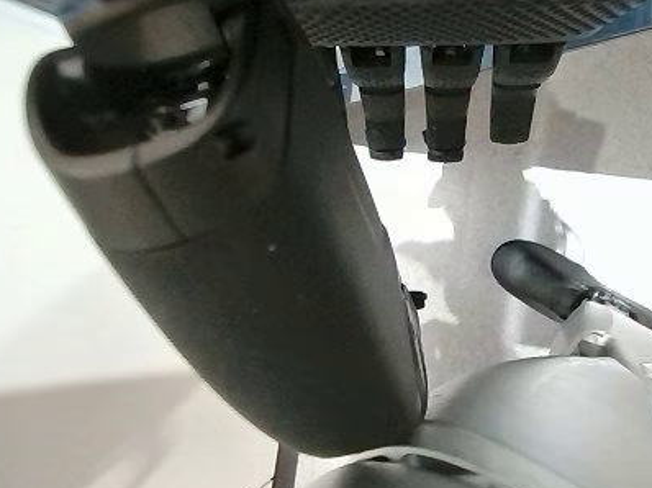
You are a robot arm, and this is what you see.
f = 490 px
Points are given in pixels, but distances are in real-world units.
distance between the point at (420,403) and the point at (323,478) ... 0.02 meters
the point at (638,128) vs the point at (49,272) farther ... the point at (638,128)
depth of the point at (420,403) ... 0.08 meters
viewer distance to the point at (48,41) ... 0.33 meters
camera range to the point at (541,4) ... 0.07 meters
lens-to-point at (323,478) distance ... 0.09 meters
